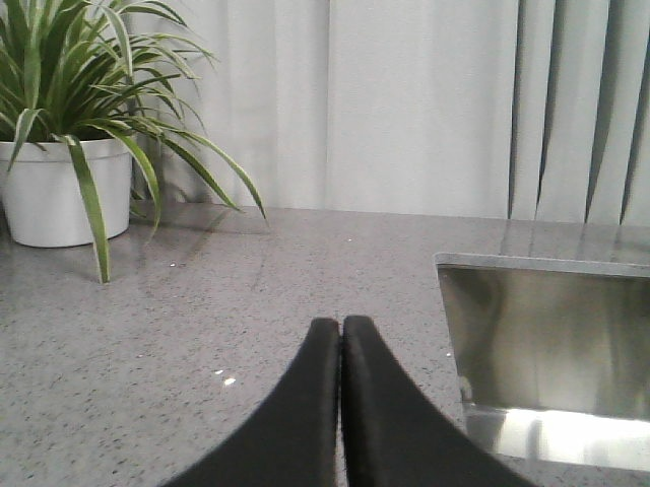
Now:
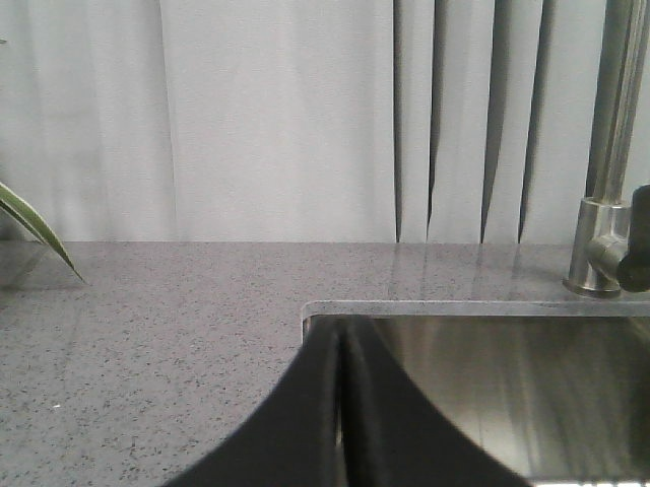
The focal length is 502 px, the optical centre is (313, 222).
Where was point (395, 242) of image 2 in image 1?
[506, 219]
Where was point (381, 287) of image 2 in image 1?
[495, 247]
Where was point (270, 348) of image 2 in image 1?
[413, 276]
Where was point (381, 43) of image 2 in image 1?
[504, 51]
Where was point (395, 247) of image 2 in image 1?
[506, 222]
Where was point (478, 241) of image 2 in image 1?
[583, 221]
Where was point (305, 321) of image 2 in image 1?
[435, 264]
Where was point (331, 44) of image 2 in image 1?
[461, 53]
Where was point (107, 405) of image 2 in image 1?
[312, 294]
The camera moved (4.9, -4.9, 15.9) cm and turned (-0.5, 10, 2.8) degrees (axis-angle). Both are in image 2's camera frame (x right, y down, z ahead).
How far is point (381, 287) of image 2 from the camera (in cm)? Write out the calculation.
In image 1: (495, 247)
Lens distortion: small
Corrected for the turn = (495, 247) rotated by (0.5, -10, -2.8) degrees = (402, 235)
Disparity in y = 235 − 287 = -52 px
Pixels from centre = 235 − 222 = 13 px
Depth = (focal length × move down − pixels from centre × move ahead) ÷ disparity = (502 × (-4.9) − 13 × 15.9) ÷ (-52) = (-2459.8 − 206.7) ÷ (-52) = -2666.5 ÷ (-52) = 51.3 cm
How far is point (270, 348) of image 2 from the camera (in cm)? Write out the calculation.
In image 1: (413, 276)
Lens distortion: small
Corrected for the turn = (413, 276) rotated by (0.5, -10, -2.8) degrees = (326, 268)
Disparity in y = 268 − 348 = -80 px
Pixels from centre = 268 − 222 = 46 px
Depth = (focal length × move down − pixels from centre × move ahead) ÷ disparity = (502 × (-4.9) − 46 × 15.9) ÷ (-80) = (-2459.8 − 731.4) ÷ (-80) = -3191.2 ÷ (-80) = 39.9 cm
